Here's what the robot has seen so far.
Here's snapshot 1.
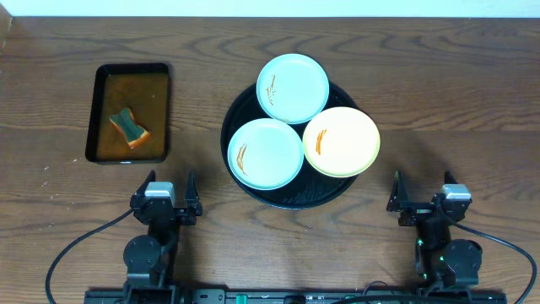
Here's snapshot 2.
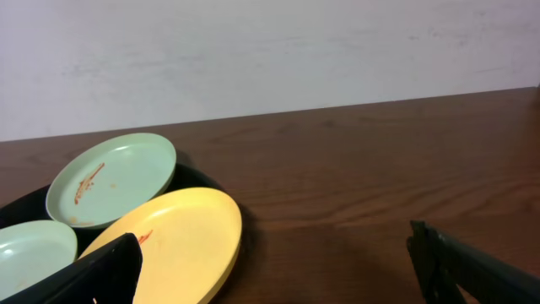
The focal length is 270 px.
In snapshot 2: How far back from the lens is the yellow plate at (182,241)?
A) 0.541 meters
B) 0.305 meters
B)

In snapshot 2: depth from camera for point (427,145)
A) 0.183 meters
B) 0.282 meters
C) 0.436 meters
C)

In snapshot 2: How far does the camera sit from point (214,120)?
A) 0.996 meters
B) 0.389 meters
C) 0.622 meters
C)

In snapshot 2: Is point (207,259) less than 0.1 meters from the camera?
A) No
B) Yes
A)

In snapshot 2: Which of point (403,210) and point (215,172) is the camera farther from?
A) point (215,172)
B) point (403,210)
A)

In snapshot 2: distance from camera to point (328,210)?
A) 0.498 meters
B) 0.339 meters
B)

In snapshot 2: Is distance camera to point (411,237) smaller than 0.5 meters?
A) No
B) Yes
B)

